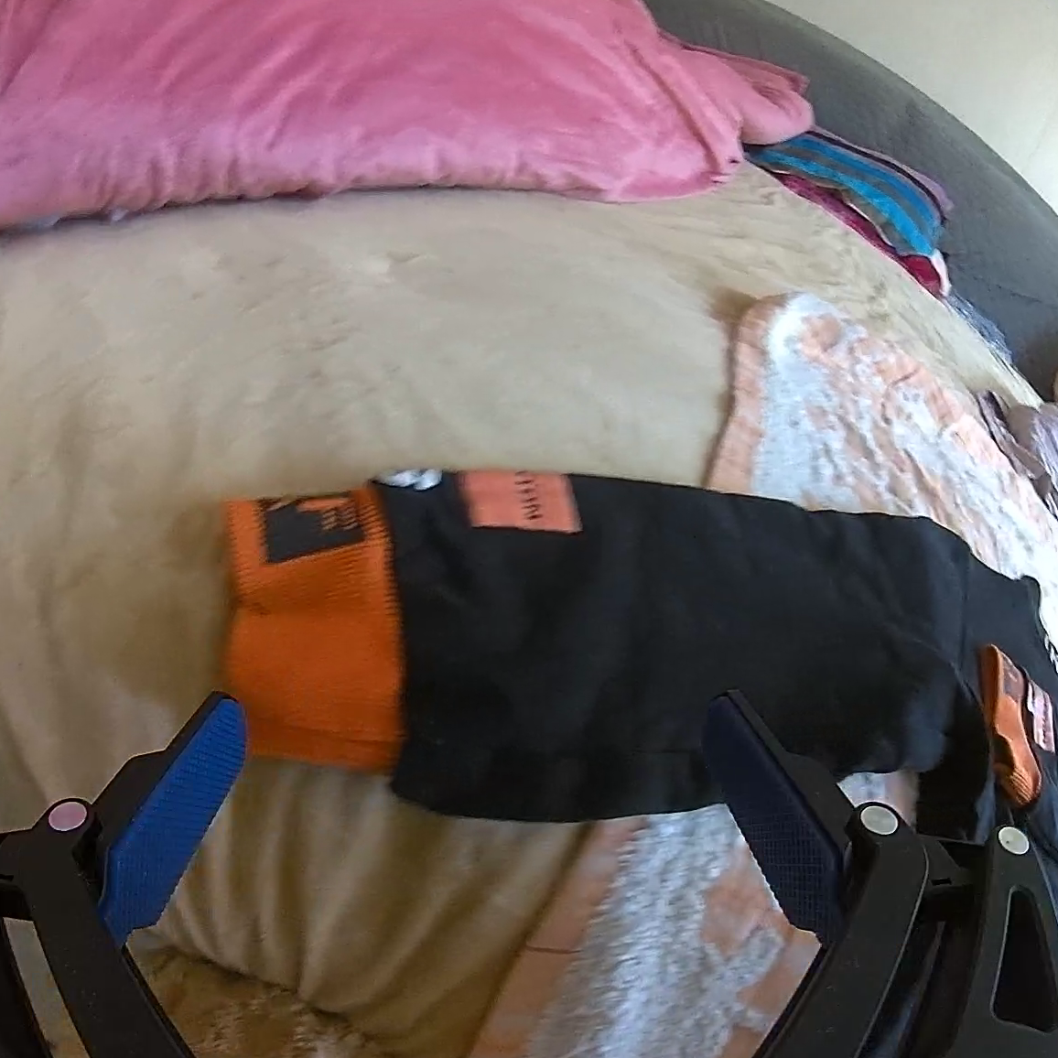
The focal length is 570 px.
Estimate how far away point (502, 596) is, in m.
0.17
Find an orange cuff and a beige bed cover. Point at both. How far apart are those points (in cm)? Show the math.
Orange cuff: pixel (317, 641), depth ≈ 14.4 cm
Beige bed cover: pixel (198, 348), depth ≈ 22.3 cm
Offset across the image ≈ 14.1 cm
Depth offset = 22.3 - 14.4 = 7.9 cm
Straight-line distance = √(offset across the image² + depth offset²) = √(14.1² + 7.9²) = 16.2 cm
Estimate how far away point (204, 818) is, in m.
0.09
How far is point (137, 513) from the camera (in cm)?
17.1
